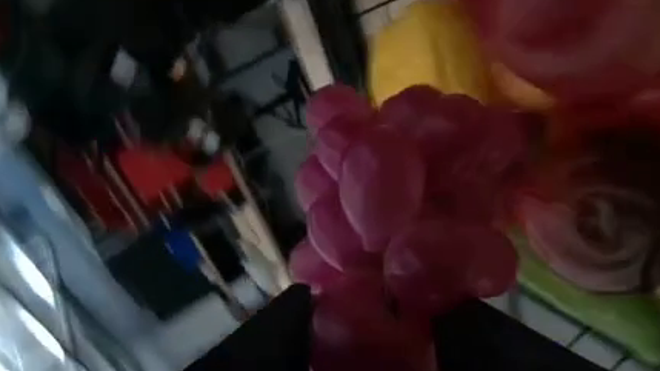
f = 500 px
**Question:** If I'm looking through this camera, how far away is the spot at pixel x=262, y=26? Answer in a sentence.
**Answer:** The depth at the spot at pixel x=262, y=26 is 288 cm.

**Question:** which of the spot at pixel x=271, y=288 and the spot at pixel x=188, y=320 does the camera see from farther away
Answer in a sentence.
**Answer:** Out of the spot at pixel x=271, y=288 and the spot at pixel x=188, y=320, the one further from the camera is the spot at pixel x=188, y=320.

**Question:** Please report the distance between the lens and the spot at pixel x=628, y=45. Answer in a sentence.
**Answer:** The depth of the spot at pixel x=628, y=45 is 16 cm.

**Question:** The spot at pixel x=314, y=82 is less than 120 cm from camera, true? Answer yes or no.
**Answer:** Yes.

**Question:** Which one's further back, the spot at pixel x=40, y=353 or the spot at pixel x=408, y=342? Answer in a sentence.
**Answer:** Of the spot at pixel x=40, y=353 and the spot at pixel x=408, y=342, the one with the larger depth is the spot at pixel x=40, y=353.

